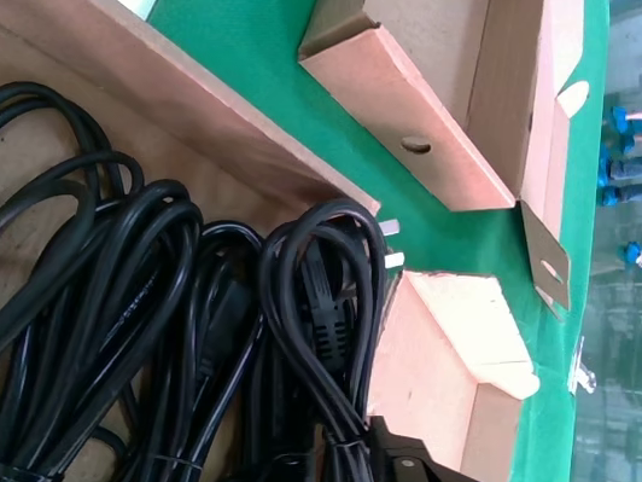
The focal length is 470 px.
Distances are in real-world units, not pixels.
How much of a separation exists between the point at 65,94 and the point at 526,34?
0.357m

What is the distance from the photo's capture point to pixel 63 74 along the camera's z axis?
174 mm

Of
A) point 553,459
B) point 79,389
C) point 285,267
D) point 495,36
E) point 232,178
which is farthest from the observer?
point 553,459

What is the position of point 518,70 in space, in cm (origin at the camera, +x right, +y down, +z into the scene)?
(15.7, -13.5, 37.8)

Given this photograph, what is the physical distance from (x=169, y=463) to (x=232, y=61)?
17.9 centimetres

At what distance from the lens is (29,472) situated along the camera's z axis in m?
0.129

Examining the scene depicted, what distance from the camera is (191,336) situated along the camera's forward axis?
0.556 ft

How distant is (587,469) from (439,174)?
115.66 inches

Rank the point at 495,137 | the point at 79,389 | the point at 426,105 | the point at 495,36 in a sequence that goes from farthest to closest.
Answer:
the point at 495,36 → the point at 495,137 → the point at 426,105 → the point at 79,389

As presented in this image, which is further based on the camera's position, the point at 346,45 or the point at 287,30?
the point at 287,30

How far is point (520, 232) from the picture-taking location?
0.445 metres

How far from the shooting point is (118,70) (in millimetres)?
164

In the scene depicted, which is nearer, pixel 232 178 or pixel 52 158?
pixel 52 158

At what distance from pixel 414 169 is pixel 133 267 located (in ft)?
0.714

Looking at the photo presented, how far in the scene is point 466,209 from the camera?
351mm

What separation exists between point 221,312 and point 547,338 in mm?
408

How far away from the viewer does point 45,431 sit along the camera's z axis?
0.435ft

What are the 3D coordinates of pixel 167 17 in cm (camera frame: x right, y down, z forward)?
(-6.7, -9.8, 21.1)

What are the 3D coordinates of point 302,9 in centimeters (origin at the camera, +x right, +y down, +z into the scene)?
(-1.0, -12.8, 26.7)

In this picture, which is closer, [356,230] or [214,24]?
[356,230]

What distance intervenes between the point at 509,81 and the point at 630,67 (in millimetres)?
4224

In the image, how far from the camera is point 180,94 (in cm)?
16.7

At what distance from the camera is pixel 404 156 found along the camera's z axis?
31.1 centimetres
